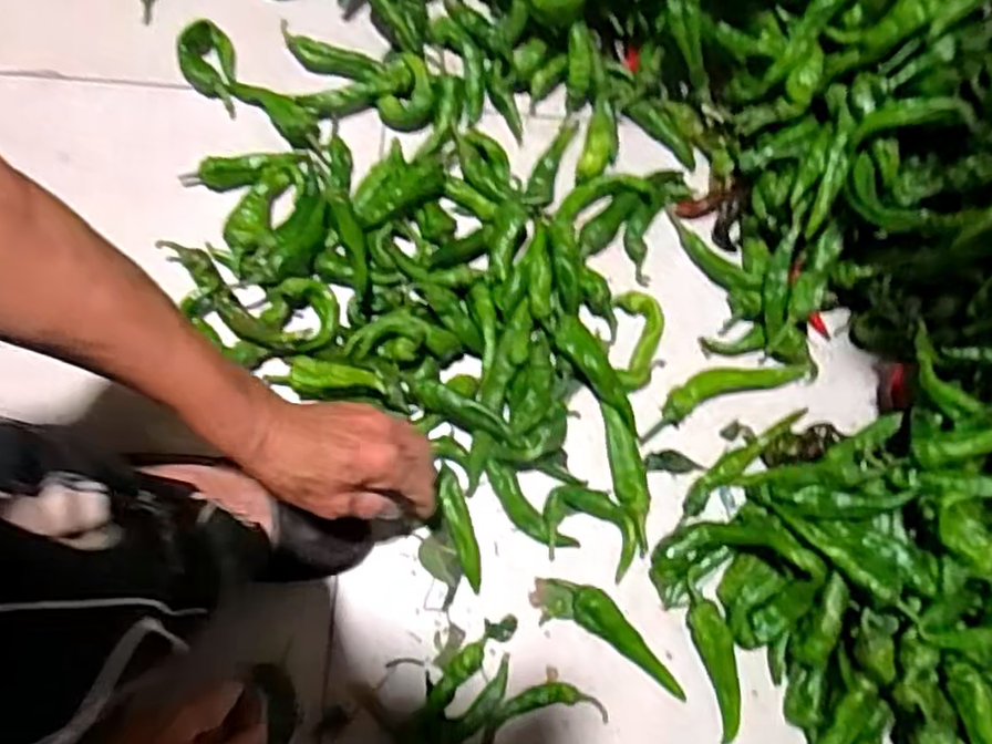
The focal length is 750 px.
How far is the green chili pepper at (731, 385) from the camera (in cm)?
62.4
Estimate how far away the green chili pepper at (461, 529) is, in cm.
58.4
